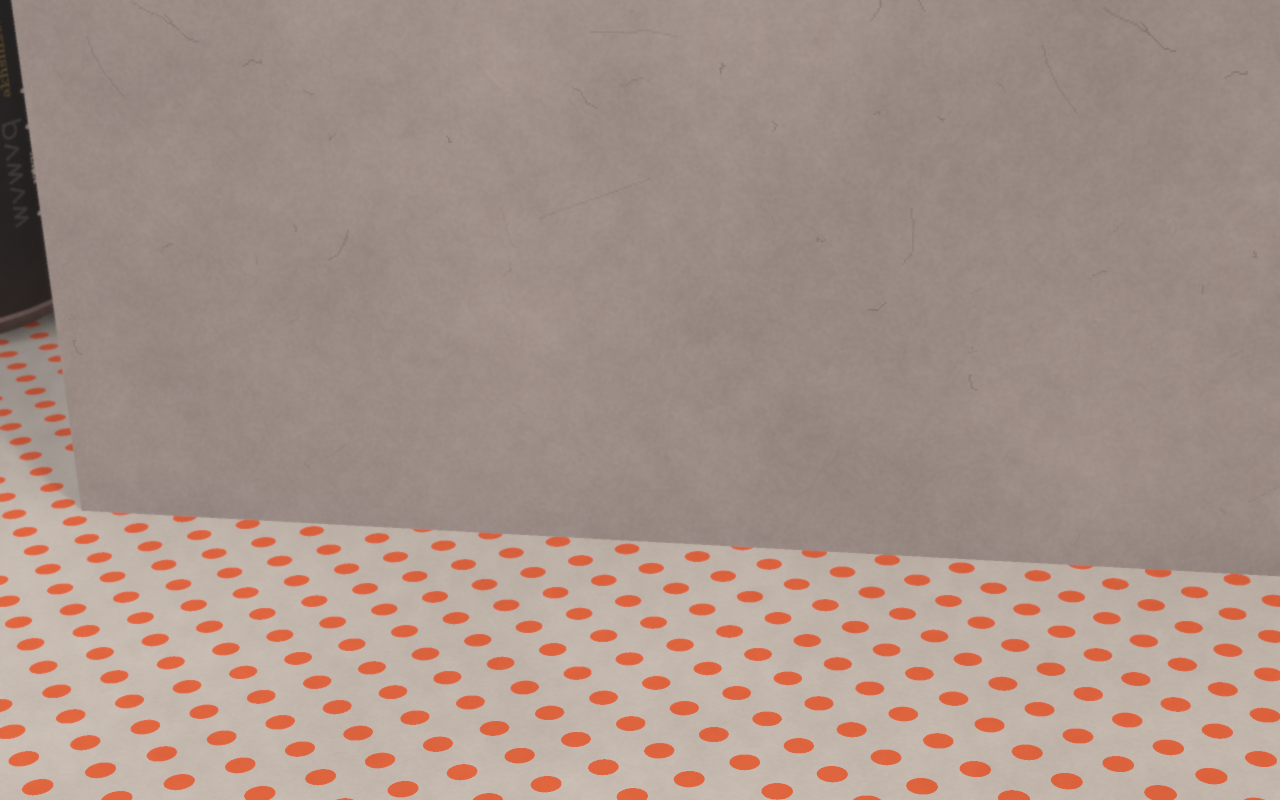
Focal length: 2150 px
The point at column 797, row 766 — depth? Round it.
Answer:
The depth at the point at column 797, row 766 is 28 cm.
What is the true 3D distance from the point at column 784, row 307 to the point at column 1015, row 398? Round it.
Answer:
The distance from the point at column 784, row 307 to the point at column 1015, row 398 is 4 cm.
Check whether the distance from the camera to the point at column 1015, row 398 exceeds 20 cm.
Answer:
Yes.
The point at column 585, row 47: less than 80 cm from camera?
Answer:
Yes.
